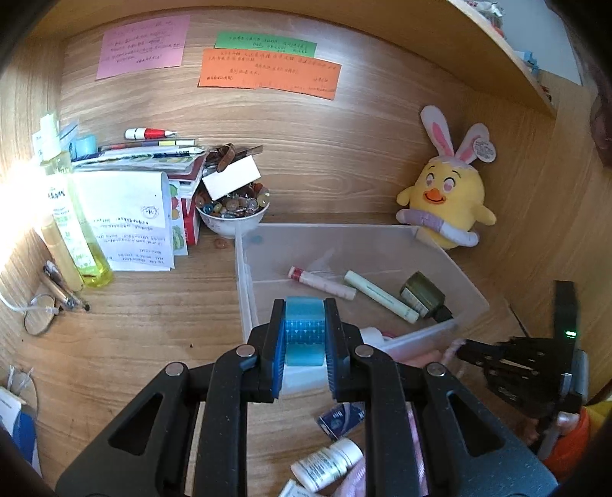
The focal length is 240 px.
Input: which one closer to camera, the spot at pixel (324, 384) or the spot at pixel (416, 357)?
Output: The spot at pixel (324, 384)
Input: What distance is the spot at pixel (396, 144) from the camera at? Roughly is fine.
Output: 396 millimeters
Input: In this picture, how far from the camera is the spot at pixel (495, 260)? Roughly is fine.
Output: 357 millimeters
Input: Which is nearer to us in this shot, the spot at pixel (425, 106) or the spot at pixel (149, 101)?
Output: The spot at pixel (149, 101)
